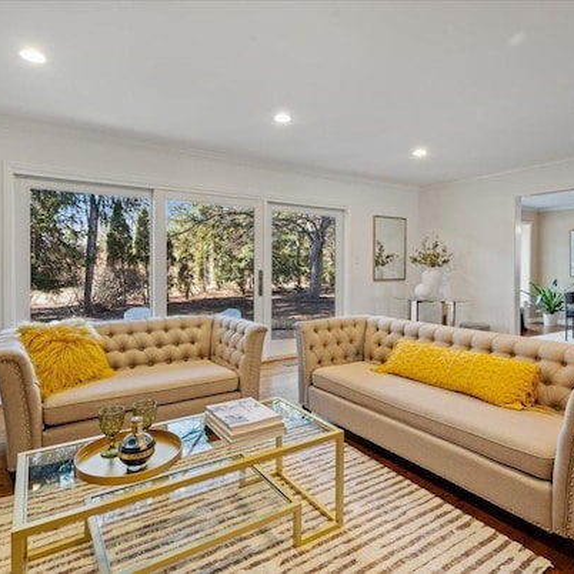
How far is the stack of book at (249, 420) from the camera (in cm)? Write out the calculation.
Edge pixels: (206, 425), (280, 414)
True span ~ 35.2 cm
Span in the image = sqrt((280 - 206)**2 + (425 - 414)**2) = 75 px
Focal length ~ 410 px
Distance = focal length * true span / span in the image = 410 * 35.2 / 75 = 192.4 cm
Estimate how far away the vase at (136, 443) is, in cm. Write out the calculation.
Edge pixels: (142, 417), (122, 463)
True span ~ 20.0 cm
Span in the image = sqrt((142 - 122)**2 + (463 - 417)**2) = 50 px
Distance = focal length * true span / span in the image = 410 * 20.0 / 50 = 164.0 cm
